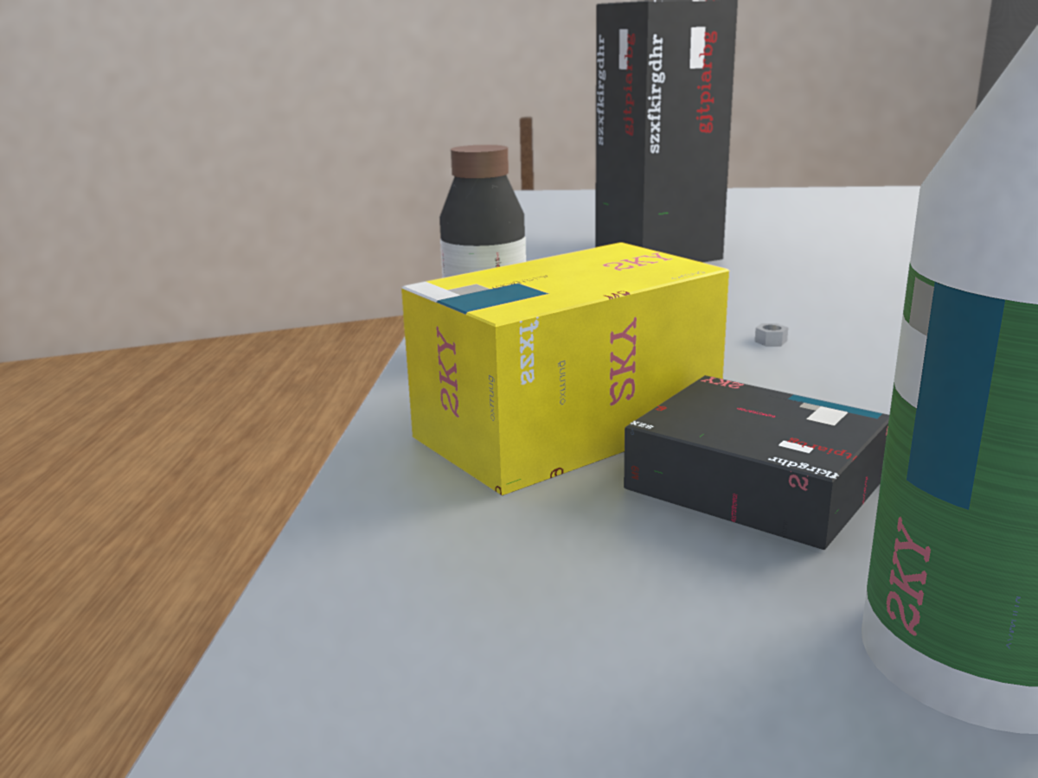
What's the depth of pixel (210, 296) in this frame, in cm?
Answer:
The camera is 306 centimeters from pixel (210, 296).
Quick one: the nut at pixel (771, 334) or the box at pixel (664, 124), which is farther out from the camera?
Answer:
The box is deeper.
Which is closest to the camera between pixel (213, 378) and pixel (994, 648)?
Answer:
The nearer one is pixel (994, 648).
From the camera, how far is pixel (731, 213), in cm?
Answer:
About 88 centimeters.
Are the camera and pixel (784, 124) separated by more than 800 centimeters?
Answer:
no
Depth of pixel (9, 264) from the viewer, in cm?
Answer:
Pixel (9, 264) sits about 284 centimeters away.
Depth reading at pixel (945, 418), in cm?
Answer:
The depth is 23 centimeters.
